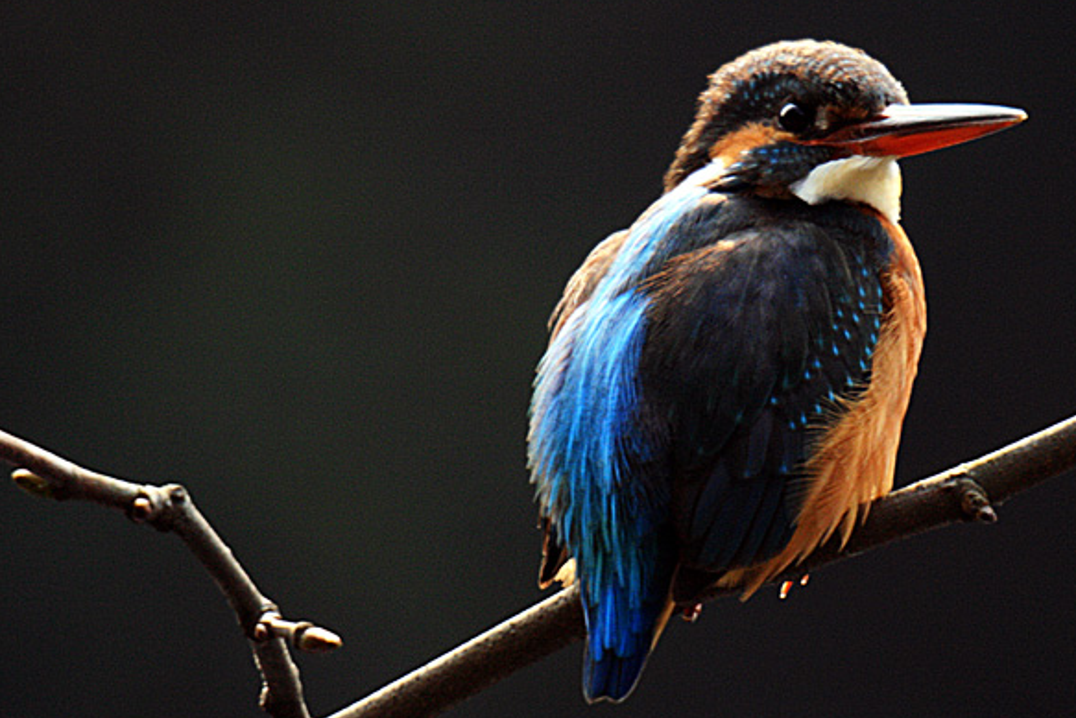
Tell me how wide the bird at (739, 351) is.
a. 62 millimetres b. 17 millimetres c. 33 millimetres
a
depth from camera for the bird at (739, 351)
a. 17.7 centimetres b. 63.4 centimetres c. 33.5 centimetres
c
